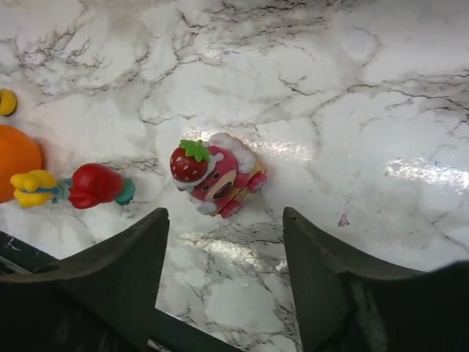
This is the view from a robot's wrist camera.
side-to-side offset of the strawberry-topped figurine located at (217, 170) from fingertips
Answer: That's 0.5 cm to the left.
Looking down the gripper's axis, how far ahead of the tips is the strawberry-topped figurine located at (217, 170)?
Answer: It's 2.9 cm.
